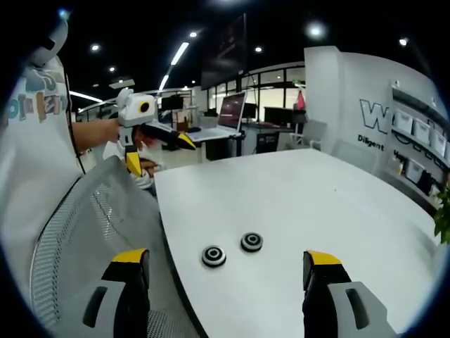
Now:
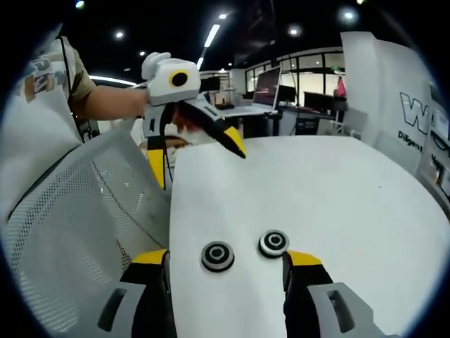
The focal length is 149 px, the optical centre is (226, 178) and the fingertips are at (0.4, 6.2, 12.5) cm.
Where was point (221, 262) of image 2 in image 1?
[218, 259]
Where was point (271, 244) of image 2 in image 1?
[250, 242]
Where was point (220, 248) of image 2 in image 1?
[215, 250]
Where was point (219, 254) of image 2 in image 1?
[215, 254]
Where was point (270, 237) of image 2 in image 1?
[248, 237]
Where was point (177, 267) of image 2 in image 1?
[183, 268]
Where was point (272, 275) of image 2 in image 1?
[255, 265]
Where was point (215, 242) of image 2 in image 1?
[211, 246]
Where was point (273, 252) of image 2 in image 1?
[253, 247]
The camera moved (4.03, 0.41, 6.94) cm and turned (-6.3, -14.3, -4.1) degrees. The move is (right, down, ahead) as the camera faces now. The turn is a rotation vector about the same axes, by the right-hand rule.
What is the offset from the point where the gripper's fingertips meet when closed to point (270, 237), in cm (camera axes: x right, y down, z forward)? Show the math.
In image 1: (248, 237)
Lens distortion: too large to triangulate
Estimated depth ≈ 19.0 cm
Right of the camera ≈ 6.1 cm
Down from the camera ≈ 8.2 cm
From the fingertips = (right, down, depth) - fingertips = (6.1, 8.2, 19.0) - (0.4, 6.2, 12.5) = (5.7, 2.0, 6.5) cm
If I closed now, would that point be between the fingertips? no
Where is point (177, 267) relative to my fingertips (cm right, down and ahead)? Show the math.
In image 1: (183, 268)
Lens distortion: large, but it has little effect on this depth
With the camera's turn undone = (183, 268) rotated by (6.3, 14.3, 4.1) degrees = (217, 242)
Disparity in x = 217 - 177 = 40 px
Pixels from centre = 217 - 226 = -9 px
Depth = (focal length × move right - pixels from centre × move ahead) / disparity = (149 × 4.03 - (-9) × 6.94) / 40 = (600.47 - (-62.46)) / 40 = 662.93 / 40 = 16.6 cm
Right of the camera ≈ -6.6 cm
Down from the camera ≈ 11.8 cm
From the fingertips = (right, down, depth) - fingertips = (-6.6, 11.8, 16.6) - (0.4, 6.2, 12.5) = (-7.0, 5.6, 4.1) cm
If I closed now, would that point be between the fingertips? no
